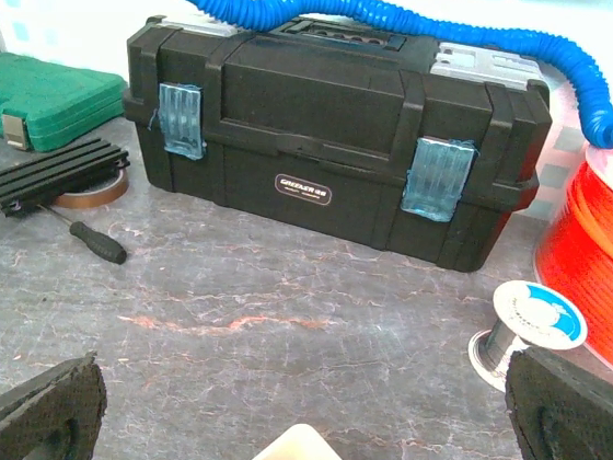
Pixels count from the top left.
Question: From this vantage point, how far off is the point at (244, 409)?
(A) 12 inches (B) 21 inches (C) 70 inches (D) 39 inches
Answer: A

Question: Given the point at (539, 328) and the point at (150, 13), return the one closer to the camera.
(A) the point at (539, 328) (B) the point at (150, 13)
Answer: A

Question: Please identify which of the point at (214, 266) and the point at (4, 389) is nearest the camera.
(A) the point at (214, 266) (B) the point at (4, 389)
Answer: B

